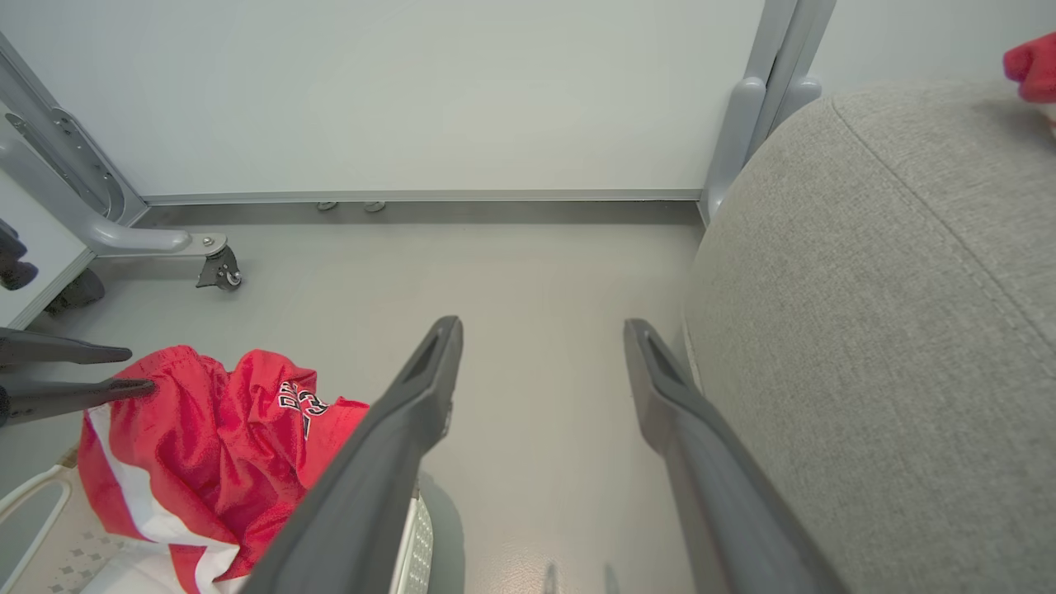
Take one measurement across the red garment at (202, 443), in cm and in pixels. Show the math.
Actual size ≈ 16.8 cm
Edges: (134, 537), (270, 352)
Size in the image = √((270 - 134)² + (537 - 352)²) = 230 px
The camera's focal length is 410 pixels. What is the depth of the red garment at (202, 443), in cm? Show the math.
Distance from the camera = focal length · actual size / size in the image = 410 · 16.8 / 230 = 29.9 cm
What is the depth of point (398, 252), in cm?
66.1
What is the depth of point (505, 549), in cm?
37.9
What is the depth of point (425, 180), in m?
0.63
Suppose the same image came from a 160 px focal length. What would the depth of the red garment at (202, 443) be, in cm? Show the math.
Distance from the camera = focal length · actual size / size in the image = 160 · 16.8 / 230 = 11.7 cm
